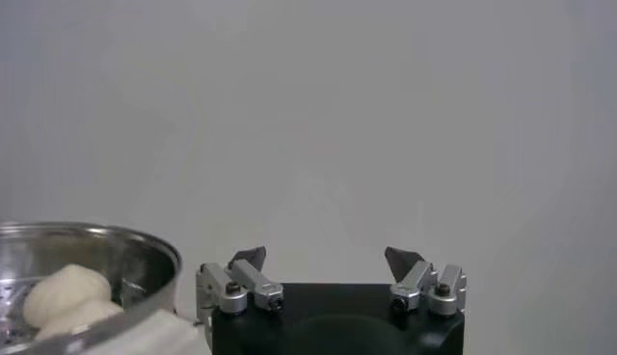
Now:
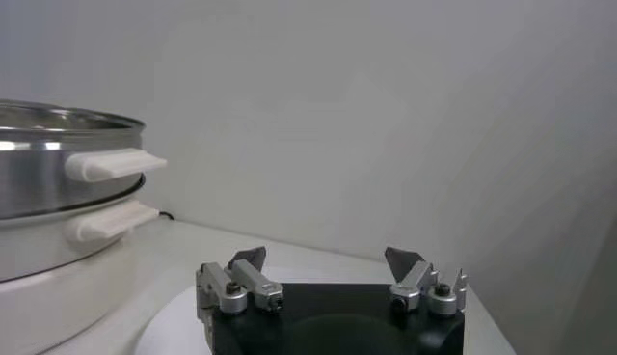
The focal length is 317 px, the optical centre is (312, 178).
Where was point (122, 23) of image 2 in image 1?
[179, 121]
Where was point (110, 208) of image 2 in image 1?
out of view
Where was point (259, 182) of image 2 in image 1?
hidden
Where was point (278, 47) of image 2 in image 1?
[335, 148]
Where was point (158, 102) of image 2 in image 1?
[207, 200]
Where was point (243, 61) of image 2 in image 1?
[297, 161]
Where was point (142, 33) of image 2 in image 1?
[196, 130]
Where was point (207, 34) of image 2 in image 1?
[260, 132]
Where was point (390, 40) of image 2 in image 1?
[471, 144]
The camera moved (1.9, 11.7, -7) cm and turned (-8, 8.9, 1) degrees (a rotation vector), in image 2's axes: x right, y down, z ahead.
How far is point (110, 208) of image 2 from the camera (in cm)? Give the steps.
In image 1: out of view, so can't triangulate
Depth by eye ≈ 32.4 cm
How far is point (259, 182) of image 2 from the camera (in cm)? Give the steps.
In image 1: hidden, so can't triangulate
Depth by eye ≈ 61.9 cm
